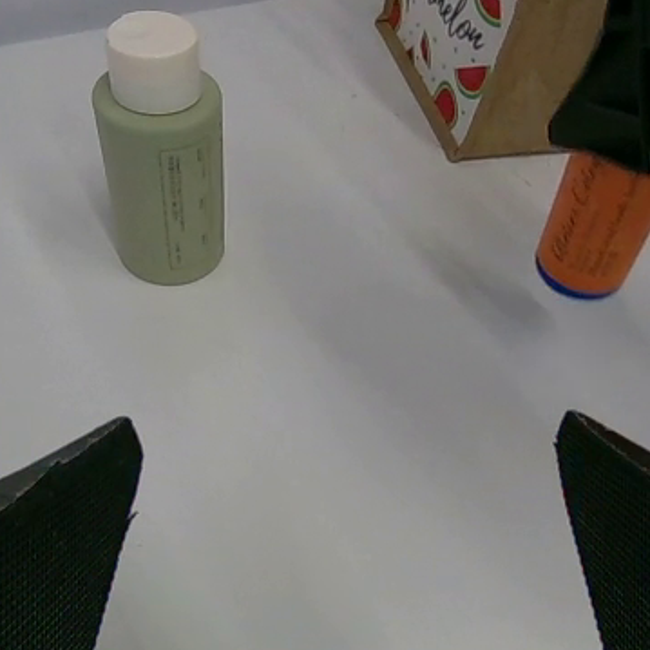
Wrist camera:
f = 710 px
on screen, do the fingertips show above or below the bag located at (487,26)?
The fingertips appear below the bag located at (487,26) in the 2D image.
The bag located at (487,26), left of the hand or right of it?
That's right.
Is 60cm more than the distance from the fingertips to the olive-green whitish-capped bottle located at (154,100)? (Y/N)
Y
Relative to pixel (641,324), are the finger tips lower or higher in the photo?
The finger tips are lower in the photo.
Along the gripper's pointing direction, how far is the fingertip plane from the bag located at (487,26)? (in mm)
Approximately 421mm.
